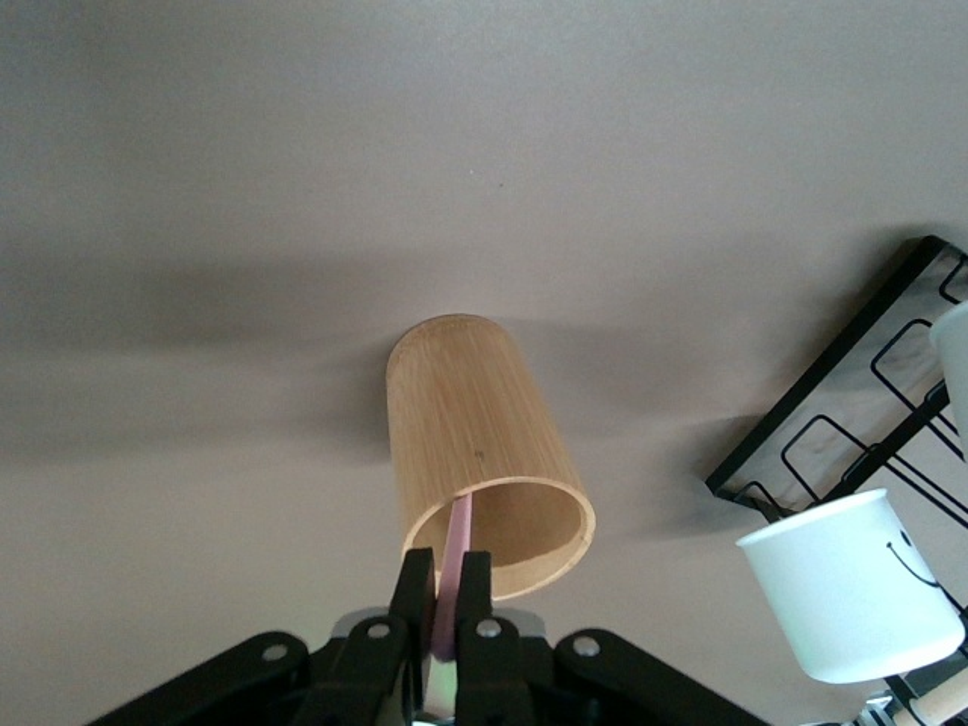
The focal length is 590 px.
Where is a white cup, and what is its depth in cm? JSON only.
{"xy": [847, 581], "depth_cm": 31.4}
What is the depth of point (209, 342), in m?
0.305
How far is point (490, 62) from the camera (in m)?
0.255
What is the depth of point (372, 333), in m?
0.321
